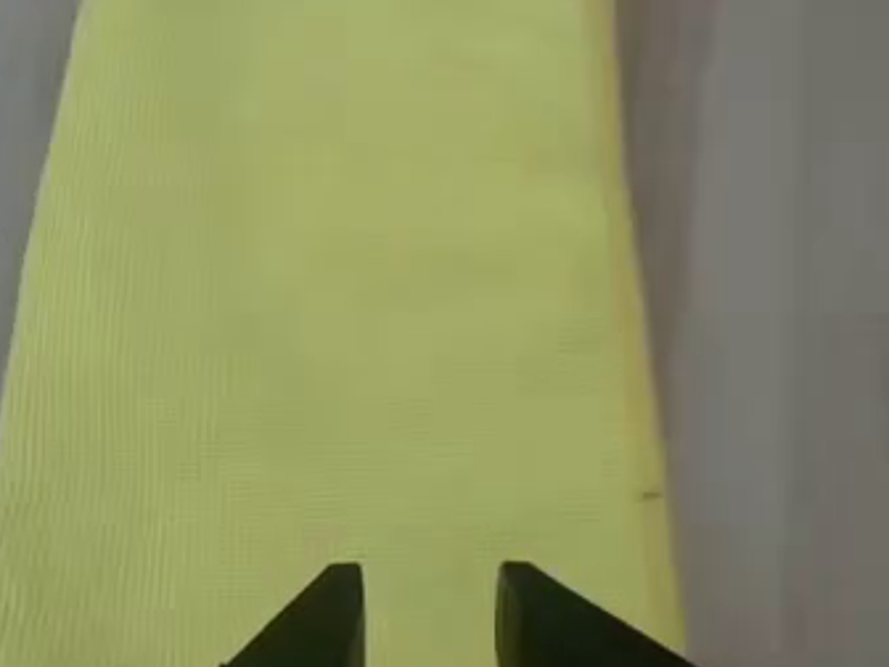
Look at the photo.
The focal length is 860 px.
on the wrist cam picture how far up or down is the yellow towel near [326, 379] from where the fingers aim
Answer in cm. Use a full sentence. In the gripper's frame, the yellow towel sits relative to its pointing line, up or down, at 0.5 cm up.
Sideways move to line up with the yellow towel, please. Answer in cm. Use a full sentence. The TCP must translate sideways to align with the yellow towel, by 1.7 cm to the left.
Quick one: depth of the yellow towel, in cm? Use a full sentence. In camera coordinates, the yellow towel has a depth of 19.8 cm.
